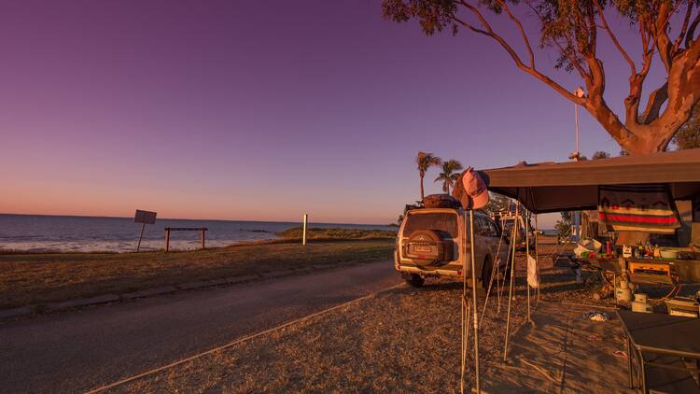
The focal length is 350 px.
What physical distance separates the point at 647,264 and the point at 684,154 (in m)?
3.85

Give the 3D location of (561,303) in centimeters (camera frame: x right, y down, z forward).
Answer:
(453, 229, 740)

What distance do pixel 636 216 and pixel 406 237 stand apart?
4.38 m

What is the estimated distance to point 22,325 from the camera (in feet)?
19.1

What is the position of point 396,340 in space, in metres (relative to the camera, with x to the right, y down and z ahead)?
(0.69, 2.13, 5.12)

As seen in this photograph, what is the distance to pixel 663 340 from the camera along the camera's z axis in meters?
3.19

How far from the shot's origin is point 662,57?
9570 millimetres

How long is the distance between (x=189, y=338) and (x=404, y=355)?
10.7 feet

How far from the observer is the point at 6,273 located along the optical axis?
964 cm

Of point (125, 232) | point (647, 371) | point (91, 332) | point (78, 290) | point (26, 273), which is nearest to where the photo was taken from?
point (647, 371)

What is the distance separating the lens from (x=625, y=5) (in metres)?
8.34

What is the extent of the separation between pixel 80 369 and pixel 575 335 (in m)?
6.72

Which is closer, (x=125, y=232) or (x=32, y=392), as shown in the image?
(x=32, y=392)

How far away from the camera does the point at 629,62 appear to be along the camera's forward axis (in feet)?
34.1

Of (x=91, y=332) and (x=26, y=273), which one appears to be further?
(x=26, y=273)

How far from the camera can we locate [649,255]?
6980mm

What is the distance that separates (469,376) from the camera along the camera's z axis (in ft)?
12.7

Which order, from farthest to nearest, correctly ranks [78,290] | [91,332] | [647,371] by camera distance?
[78,290] > [91,332] > [647,371]

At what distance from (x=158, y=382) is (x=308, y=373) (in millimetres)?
1608

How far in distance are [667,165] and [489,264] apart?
5741 mm

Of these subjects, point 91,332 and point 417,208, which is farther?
point 417,208

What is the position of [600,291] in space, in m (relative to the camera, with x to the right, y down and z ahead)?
(6.00, 2.27, 8.27)

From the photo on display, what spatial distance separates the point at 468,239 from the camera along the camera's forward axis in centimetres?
776
